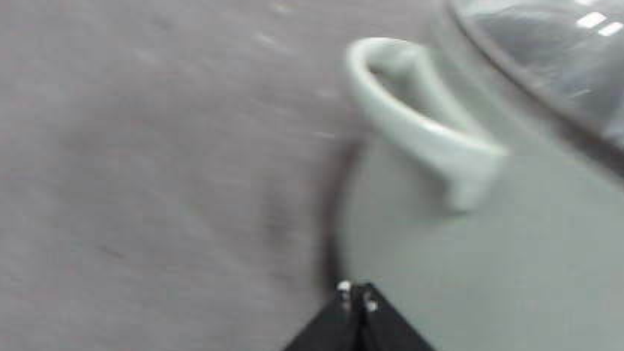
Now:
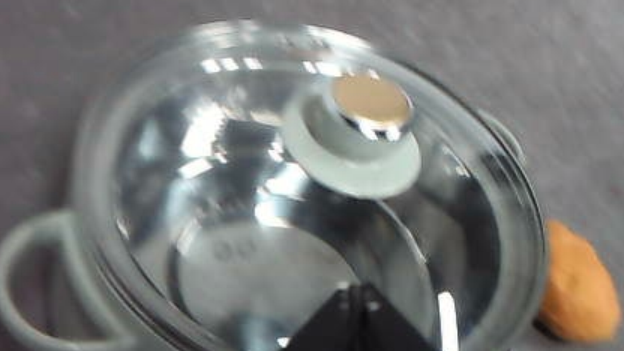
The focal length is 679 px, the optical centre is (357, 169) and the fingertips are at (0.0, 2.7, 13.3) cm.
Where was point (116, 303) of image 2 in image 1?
[489, 103]
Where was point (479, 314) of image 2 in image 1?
out of view
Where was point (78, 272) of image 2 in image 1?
[433, 89]
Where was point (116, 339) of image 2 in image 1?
[481, 146]
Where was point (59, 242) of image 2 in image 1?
[410, 67]
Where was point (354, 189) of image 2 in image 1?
out of view
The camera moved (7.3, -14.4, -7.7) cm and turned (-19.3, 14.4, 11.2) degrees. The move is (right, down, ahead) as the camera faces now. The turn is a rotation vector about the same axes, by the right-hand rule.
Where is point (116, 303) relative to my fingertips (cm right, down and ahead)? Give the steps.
Match in image 1: (489, 103)
Lens distortion: small
With the camera's turn undone = (489, 103) rotated by (19.3, -14.4, -11.2) degrees = (280, -152)
Disparity in y = -152 - 303 = -455 px
Pixels from centre = -152 - 169 = -321 px
Depth = (focal length * move down - pixels from centre * move ahead) / disparity = (679 * (-14.4) - (-321) * (-7.7)) / (-455) = (-9777.6 - 2471.7) / (-455) = -12249.3 / (-455) = 26.9 cm
Right of the camera = (x - centre x) * depth / focal length = (116 - 357) * 26.9 / 679 = -9.5 cm
Down from the camera = (y - centre y) * depth / focal length = (303 - 169) * 26.9 / 679 = 5.3 cm
From the fingertips = (right, down, depth) - fingertips = (-9.5, 5.3, 26.9) - (0.0, 2.7, 13.3) = (-9.5, 2.6, 13.6) cm
Would closing now pinch that exact spot? no
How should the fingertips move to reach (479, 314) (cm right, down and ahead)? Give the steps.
Match in image 1: out of view, so can't triangulate
Depth by eye ≈ 34.3 cm
Right of the camera = (x - centre x) * depth / focal length = (479 - 357) * 34.3 / 679 = 6.2 cm
Down from the camera = (y - centre y) * depth / focal length = (314 - 169) * 34.3 / 679 = 7.3 cm
From the fingertips = (right, down, depth) - fingertips = (6.2, 7.3, 34.3) - (0.0, 2.7, 13.3) = (6.2, 4.6, 21.0) cm
Would closing now pinch that exact spot? no
